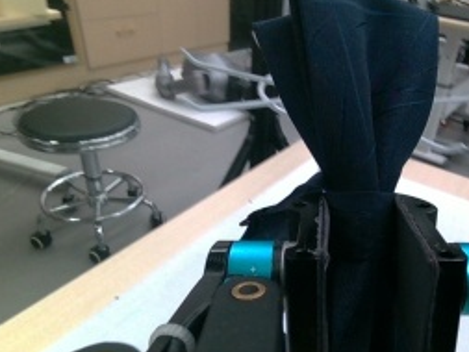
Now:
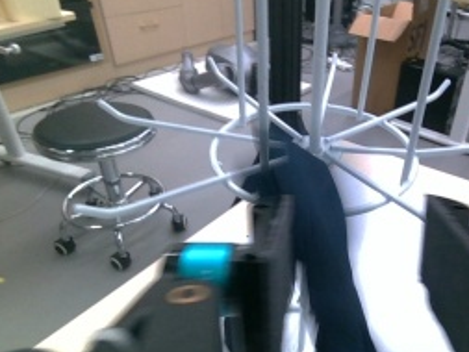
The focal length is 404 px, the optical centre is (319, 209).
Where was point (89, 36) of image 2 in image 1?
[63, 38]
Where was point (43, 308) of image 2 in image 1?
[19, 299]
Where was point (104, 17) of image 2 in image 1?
[80, 20]
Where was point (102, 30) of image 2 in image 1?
[78, 33]
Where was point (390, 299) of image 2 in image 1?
hidden
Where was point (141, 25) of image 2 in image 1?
[118, 30]
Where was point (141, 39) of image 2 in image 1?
[117, 44]
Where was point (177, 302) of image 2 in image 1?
on the gripper
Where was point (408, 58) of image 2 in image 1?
hidden
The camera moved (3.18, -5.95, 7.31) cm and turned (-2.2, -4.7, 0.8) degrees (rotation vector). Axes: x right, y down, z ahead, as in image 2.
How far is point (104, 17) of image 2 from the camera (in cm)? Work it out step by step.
Same point in image 1: (80, 20)
Lens distortion: small
Corrected for the turn = (80, 20) rotated by (2.2, 4.7, -0.8) degrees = (116, 13)
Parallax in x = 116 - 104 = 12 px
Pixels from centre = 116 - 319 = -203 px
Depth = (focal length * move right - pixels from centre * move ahead) / parallax = (404 * 3.18 - (-203) * 7.31) / 12 = (1284.72 - (-1483.93)) / 12 = 2768.65 / 12 = 230.7 cm
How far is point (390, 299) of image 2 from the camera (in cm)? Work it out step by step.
Same point in image 1: hidden, so can't triangulate
Depth by eye: about 38.9 cm
